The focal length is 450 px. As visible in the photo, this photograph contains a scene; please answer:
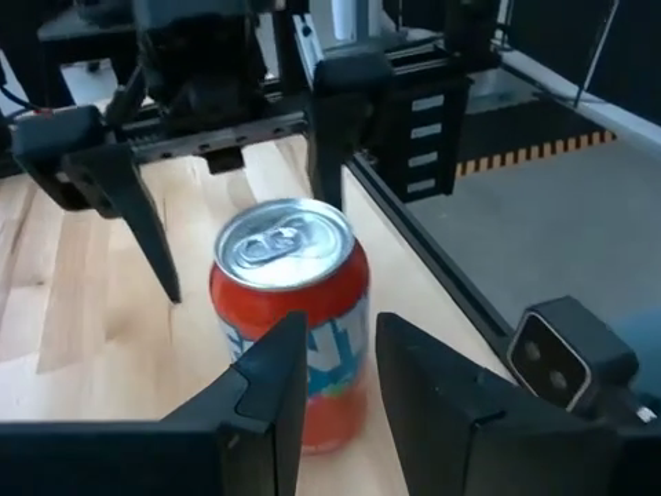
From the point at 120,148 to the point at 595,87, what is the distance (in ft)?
8.803

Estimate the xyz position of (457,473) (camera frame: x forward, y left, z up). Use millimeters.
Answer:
(64, -18, -32)

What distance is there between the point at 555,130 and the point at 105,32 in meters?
2.053

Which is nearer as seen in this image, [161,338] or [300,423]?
[300,423]

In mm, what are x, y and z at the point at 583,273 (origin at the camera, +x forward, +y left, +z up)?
(1466, -802, -82)

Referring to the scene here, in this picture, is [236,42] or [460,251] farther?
[460,251]

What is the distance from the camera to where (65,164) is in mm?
192

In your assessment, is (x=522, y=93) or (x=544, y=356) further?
(x=522, y=93)

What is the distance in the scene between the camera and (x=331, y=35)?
127.96 inches

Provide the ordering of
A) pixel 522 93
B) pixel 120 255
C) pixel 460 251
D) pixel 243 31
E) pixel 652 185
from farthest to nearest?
pixel 522 93, pixel 652 185, pixel 460 251, pixel 120 255, pixel 243 31

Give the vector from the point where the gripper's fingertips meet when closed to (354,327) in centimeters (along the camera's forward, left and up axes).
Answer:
(6.9, -0.6, -1.1)

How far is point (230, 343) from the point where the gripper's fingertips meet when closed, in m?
0.084

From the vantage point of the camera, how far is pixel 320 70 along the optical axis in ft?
0.733

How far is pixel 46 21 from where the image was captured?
724 millimetres

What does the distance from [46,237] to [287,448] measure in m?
0.404

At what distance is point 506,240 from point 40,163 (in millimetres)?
1590

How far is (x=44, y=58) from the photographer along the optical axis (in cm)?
72.9

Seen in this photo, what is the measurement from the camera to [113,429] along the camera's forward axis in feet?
0.110

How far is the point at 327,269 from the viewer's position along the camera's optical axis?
160mm

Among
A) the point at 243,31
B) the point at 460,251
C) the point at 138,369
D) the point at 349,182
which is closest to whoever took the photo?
the point at 243,31

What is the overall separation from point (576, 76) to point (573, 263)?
1.429 meters

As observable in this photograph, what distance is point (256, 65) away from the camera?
0.221 m

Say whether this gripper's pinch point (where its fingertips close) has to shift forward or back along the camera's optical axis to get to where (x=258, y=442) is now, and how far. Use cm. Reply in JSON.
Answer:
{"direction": "back", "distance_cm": 6.4}

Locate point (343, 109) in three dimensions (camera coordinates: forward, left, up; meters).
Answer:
(0.221, -0.006, 0.068)

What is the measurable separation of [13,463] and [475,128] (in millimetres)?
2370

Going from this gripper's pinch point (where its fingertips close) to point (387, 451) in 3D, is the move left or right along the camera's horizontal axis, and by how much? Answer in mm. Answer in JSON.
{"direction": "right", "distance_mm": 26}

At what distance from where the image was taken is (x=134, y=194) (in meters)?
0.202
